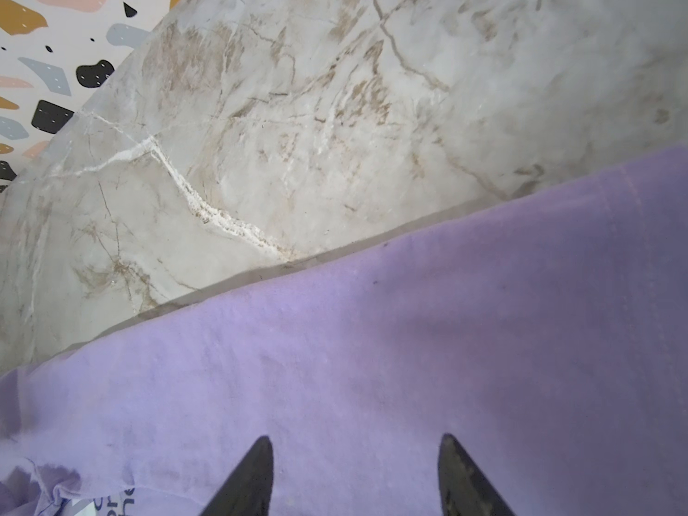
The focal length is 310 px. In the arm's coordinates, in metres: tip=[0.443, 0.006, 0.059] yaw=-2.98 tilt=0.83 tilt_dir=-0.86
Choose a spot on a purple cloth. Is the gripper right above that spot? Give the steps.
Purple cloth: pixel (542, 328)
Spot straight below the gripper: (399, 424)
Offset right in the picture ~ 0.055 m
Offset up in the picture ~ 0.035 m
Picture right, in the arm's axes = (cos(yaw), sin(yaw)) = (cos(-2.98), sin(-2.98)) = (-0.987, -0.161)
Picture up, in the arm's axes = (-sin(yaw), cos(yaw)) = (0.161, -0.987)
Move = offset right * picture right + offset up * picture up = 0.055 * (-0.987, -0.161) + 0.035 * (0.161, -0.987) = (-0.049, -0.043) m
Goal = tip + move = (0.443, 0.006) + (-0.049, -0.043) = (0.394, -0.037) m
Distance to move = sqrt((-0.049)**2 + (-0.043)**2) = 0.065 m
Lined up (within 0.02 m)? 0.065 >= 0.02, so no
